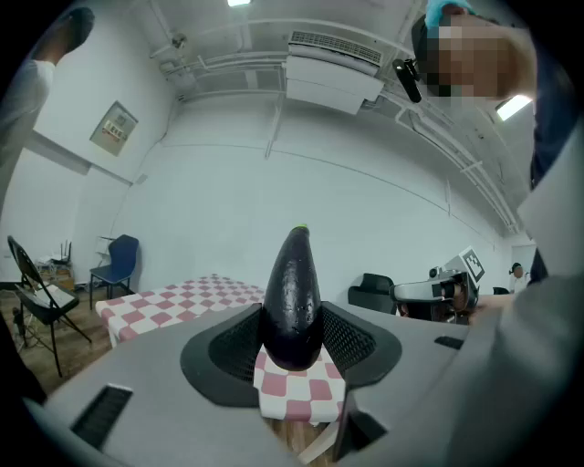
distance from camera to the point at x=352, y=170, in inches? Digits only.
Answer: 52.3
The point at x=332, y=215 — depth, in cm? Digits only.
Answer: 126.4
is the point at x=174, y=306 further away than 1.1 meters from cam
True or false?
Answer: false
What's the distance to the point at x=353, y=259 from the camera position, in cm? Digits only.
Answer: 121.1
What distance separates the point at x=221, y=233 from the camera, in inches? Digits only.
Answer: 49.3
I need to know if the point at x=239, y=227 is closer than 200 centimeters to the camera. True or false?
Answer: true
